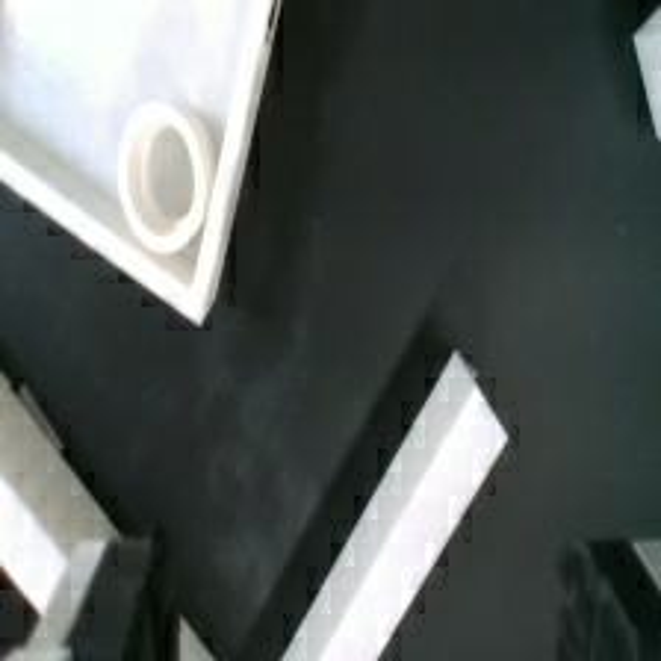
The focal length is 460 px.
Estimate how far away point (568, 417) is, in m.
0.23
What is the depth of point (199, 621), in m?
0.24
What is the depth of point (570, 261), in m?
0.22
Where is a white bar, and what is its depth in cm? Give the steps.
Location: (455, 438)
Edges: (369, 506), (441, 547)
Apparent size = √((441 − 369)² + (547 − 506)²) = 83 px
Actual size ≈ 3.6 cm
Depth = focal length × actual size / apparent size = 460 × 3.6 / 83 = 20.0 cm
